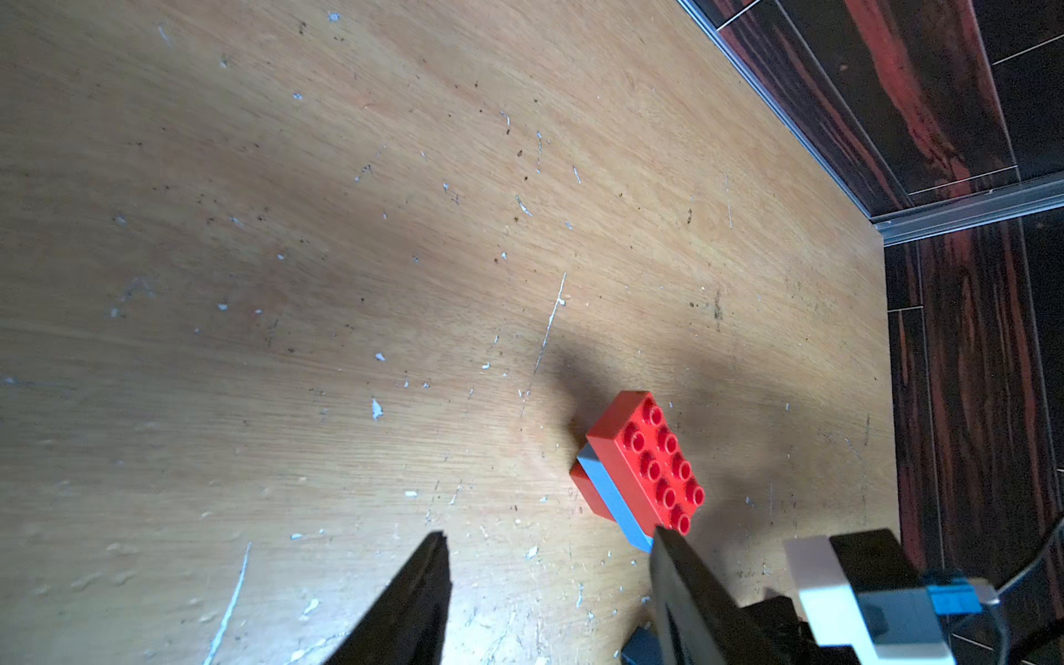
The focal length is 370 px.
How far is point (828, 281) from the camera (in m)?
0.48
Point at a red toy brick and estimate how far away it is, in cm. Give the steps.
Position in the image: (633, 441)
Edge pixels: (617, 485), (679, 447)
Size in pixels = √((679 − 617)² + (485 − 447)²) = 73 px
Actual size ≈ 3.4 cm
Distance = focal length × actual size / size in pixels = 370 × 3.4 / 73 = 17.2 cm
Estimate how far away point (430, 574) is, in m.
0.08
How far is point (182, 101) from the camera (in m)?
0.14
